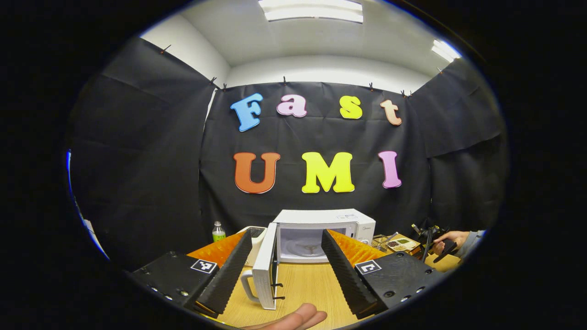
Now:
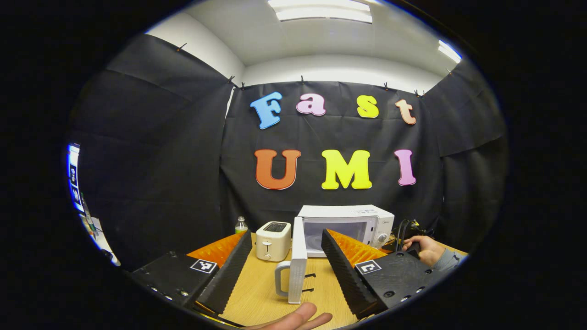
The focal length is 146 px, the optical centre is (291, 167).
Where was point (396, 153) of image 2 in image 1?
[380, 155]
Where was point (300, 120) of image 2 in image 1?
[280, 122]
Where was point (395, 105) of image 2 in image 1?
[379, 106]
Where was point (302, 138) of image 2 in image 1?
[282, 140]
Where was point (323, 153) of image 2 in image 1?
[304, 155]
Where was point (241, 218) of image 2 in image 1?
[217, 223]
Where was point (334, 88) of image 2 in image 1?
[316, 88]
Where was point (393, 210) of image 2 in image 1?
[377, 213]
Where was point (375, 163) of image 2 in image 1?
[358, 165]
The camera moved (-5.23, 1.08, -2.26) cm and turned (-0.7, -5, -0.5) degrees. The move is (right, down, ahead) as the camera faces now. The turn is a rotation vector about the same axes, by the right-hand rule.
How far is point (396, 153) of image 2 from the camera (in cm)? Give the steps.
Match in image 1: (380, 155)
Lens distortion: too large to triangulate
Estimated depth ~ 79.8 cm
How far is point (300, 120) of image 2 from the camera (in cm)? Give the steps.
Match in image 1: (280, 122)
Lens distortion: too large to triangulate
Estimated depth ~ 96.2 cm
